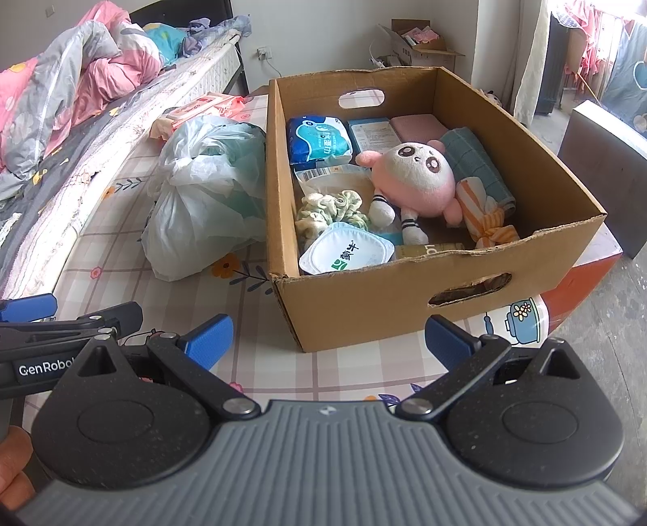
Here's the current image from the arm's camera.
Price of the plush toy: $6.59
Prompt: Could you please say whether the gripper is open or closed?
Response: It is open

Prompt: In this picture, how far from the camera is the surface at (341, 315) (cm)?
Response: I'd estimate 21.3cm.

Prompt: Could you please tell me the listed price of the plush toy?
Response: The listed price of the plush toy is $6.59.

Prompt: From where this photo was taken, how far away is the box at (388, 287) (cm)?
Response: That's 19.4cm.

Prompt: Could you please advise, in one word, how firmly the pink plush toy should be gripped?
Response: Gently

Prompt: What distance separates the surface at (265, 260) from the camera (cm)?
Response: Estimated at 33.6cm.

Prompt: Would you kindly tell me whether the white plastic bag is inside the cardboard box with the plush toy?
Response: No, the white plastic bag is beside the box.

